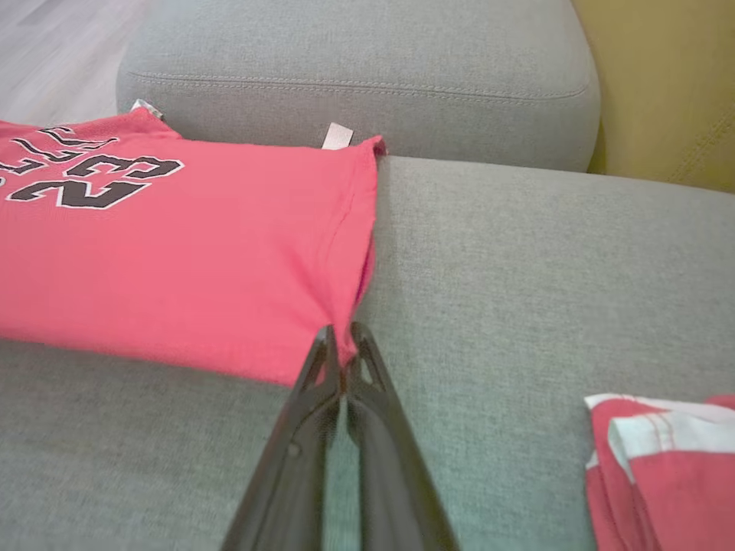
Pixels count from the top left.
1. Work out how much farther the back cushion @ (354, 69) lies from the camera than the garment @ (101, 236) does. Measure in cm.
About 20.9 cm.
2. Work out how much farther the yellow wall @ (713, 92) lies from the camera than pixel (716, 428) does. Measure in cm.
About 20.8 cm.
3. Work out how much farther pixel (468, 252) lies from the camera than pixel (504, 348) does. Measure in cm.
About 3.7 cm.
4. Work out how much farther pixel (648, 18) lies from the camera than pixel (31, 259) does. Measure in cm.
About 23.9 cm.
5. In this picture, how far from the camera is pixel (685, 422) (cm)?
About 12.7 cm.
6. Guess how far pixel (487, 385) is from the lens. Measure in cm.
About 16.4 cm.
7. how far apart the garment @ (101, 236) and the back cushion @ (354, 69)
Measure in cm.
About 30.2 cm.
